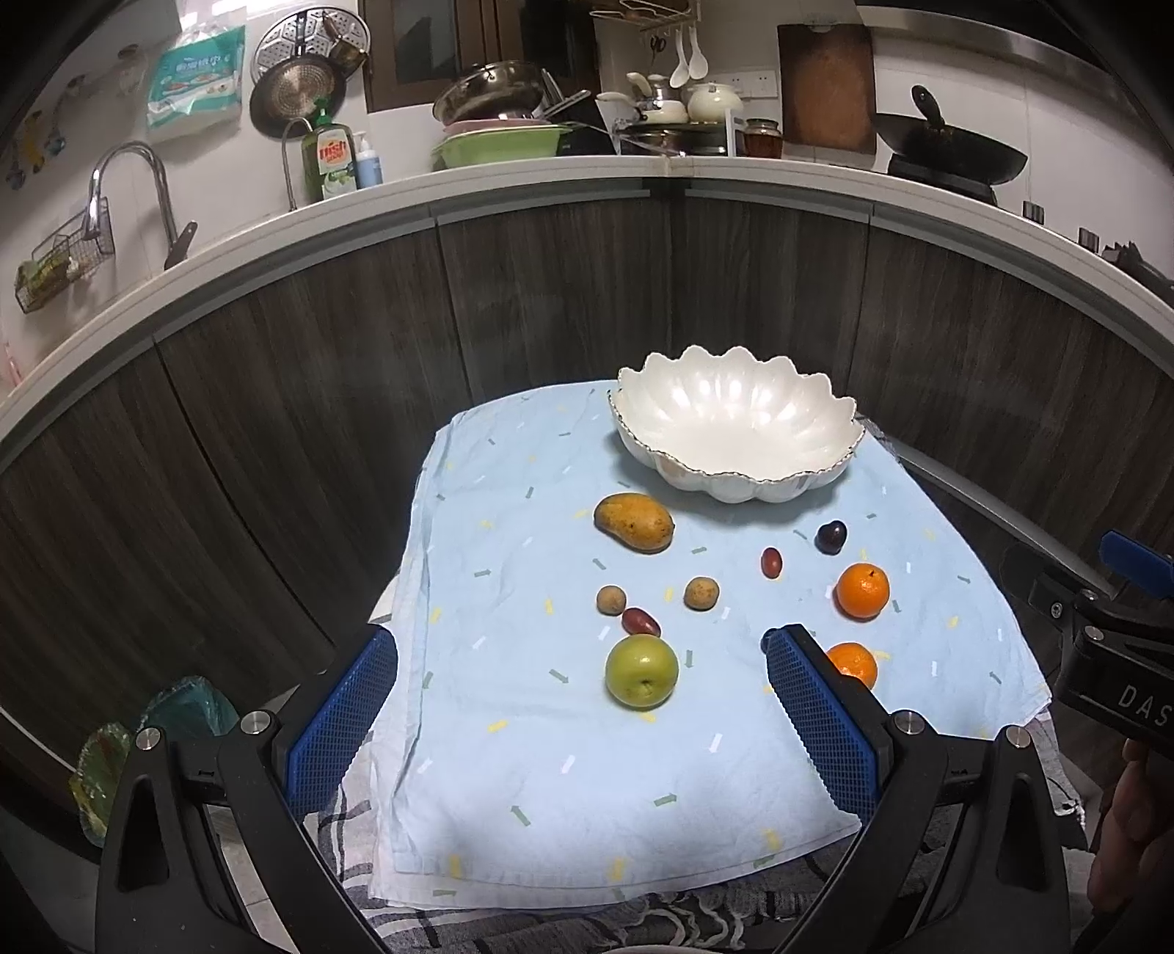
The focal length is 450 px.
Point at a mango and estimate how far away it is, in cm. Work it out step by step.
Location: (633, 522)
Endpoints: (601, 500), (671, 542)
Size in pixels = √((671 − 601)² + (542 − 500)²) = 82 px
Physical size ≈ 7.3 cm
Depth = focal length × physical size / size in pixels = 450 × 7.3 / 82 = 40.1 cm
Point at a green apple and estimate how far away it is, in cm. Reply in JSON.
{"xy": [640, 670], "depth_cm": 25.9}
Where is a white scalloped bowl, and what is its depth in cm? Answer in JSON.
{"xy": [738, 434], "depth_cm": 51.1}
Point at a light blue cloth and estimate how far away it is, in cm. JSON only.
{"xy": [514, 771], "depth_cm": 24.7}
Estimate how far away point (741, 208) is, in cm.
58.3
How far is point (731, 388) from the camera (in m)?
0.55
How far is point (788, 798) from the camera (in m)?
0.21
